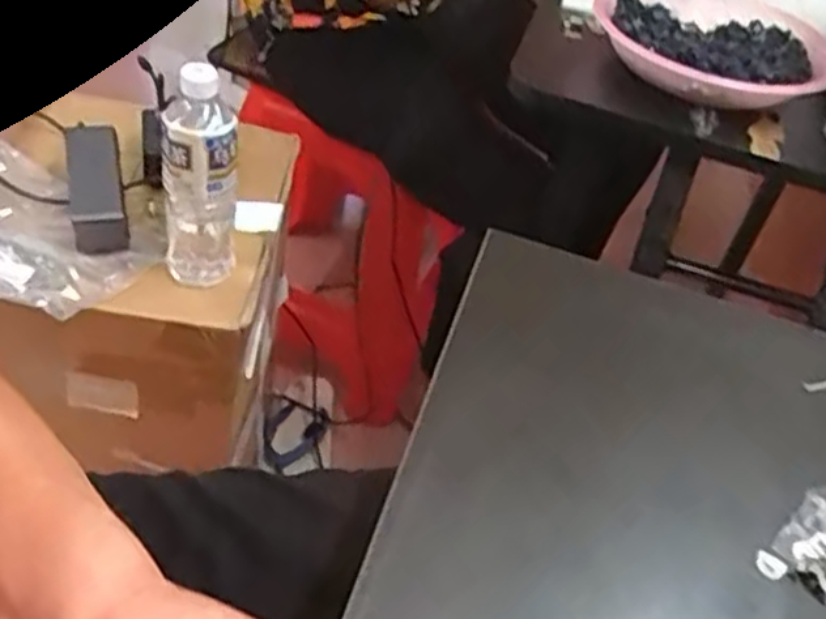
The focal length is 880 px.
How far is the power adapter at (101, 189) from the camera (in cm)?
88.0
